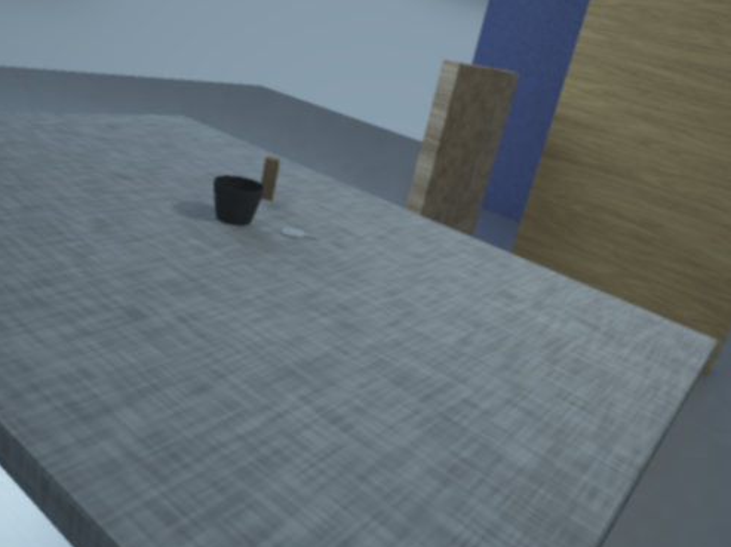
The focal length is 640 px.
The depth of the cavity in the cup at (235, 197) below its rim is 4.3 centimeters.
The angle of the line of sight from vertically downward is 68 deg.
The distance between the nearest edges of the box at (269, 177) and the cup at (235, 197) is 8.1 centimeters.
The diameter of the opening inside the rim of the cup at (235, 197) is 6.1 centimeters.
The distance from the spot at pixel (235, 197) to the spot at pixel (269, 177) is 14.3 centimeters.
